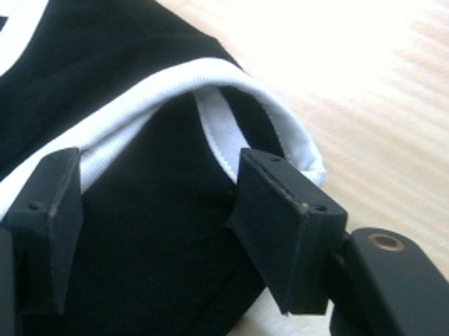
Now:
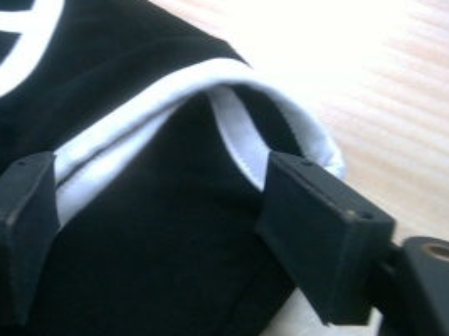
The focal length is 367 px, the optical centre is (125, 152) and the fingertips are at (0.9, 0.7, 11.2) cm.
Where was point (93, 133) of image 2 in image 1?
[148, 85]
